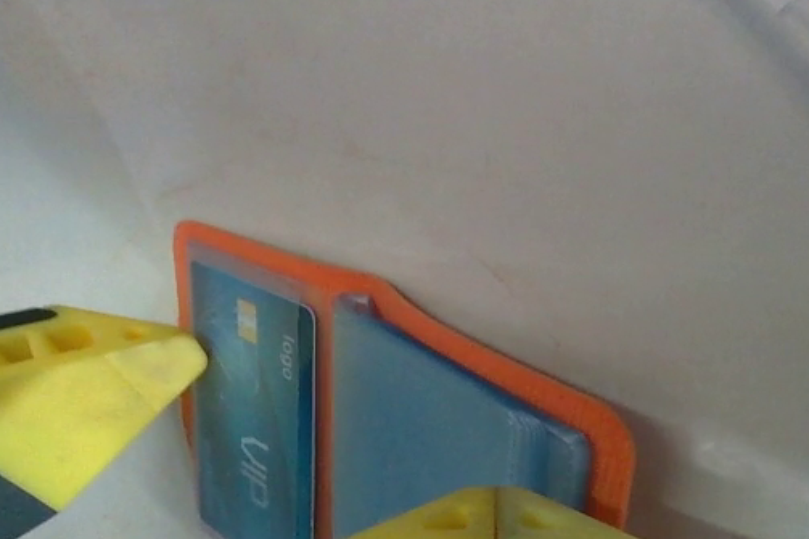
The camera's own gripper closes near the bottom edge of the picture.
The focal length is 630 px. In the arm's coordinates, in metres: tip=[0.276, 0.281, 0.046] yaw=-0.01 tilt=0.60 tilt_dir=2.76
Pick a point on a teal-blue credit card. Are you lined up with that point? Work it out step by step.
Teal-blue credit card: at (254, 396)
Going straight down, the gripper lands at: (562, 453)
Gap right in the image ≈ -0.094 m
Gap up in the image ≈ -0.015 m (measured parallel to the ground, though from here the point appears above the landing spot)
Image right, in the arm's axes = (cos(yaw), sin(yaw)) = (cos(-0.01), sin(-0.01)) = (1.000, -0.010)
Image up, in the arm's axes = (-sin(yaw), cos(yaw)) = (0.010, 1.000)
Move = gap right × image right + gap up × image up = -0.094 × (1.000, -0.010) + (-0.015) × (0.010, 1.000) = (-0.094, -0.014) m
New position = tip + move = (0.276, 0.281) + (-0.094, -0.014) = (0.182, 0.267) m
Length of the move = √((-0.094)² + (-0.014)²) = 0.095 m
Lined up (within 0.02 m)? 0.095 ≥ 0.02, so no
